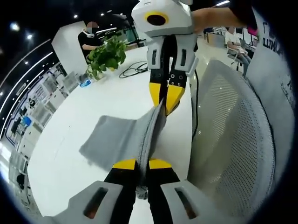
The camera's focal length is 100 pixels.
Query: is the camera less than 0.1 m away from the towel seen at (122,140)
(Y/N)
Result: N.
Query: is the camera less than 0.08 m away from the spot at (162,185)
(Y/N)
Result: Y.
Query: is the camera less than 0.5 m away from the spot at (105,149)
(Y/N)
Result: Y.
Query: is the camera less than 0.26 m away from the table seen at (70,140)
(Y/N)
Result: N.
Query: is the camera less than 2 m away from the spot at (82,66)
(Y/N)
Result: N.
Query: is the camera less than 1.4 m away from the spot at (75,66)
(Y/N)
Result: N.
